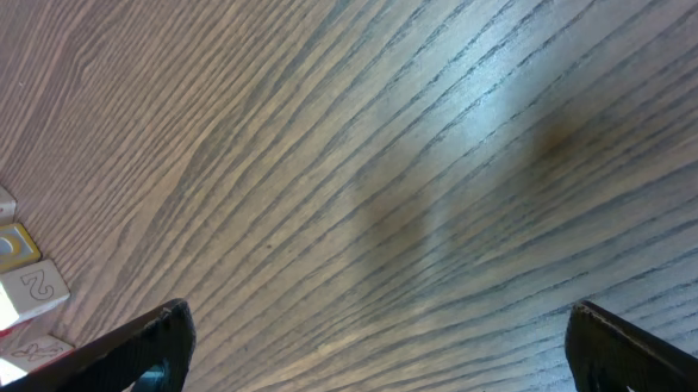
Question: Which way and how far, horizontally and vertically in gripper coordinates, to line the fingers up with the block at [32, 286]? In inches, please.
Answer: 8.9 in to the left and 3.8 in down

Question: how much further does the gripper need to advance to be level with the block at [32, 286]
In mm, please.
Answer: 125 mm

